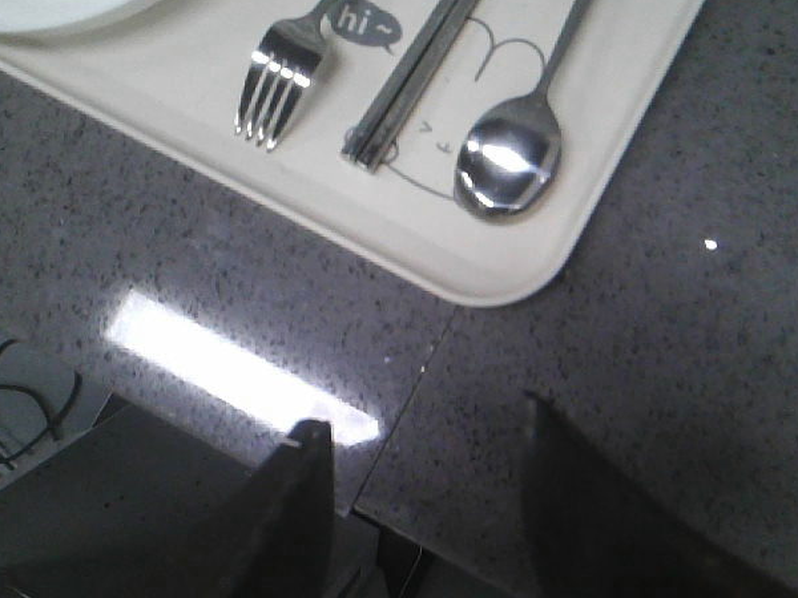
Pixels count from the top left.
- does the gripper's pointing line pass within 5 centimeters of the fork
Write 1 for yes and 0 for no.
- 0
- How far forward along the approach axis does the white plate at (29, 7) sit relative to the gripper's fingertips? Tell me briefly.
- 18.6 centimeters in the pointing direction.
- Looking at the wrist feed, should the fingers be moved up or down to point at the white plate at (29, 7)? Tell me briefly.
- Up.
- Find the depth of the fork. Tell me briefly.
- About 24.5 centimeters from the camera.
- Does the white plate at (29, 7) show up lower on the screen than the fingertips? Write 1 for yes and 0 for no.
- 0.
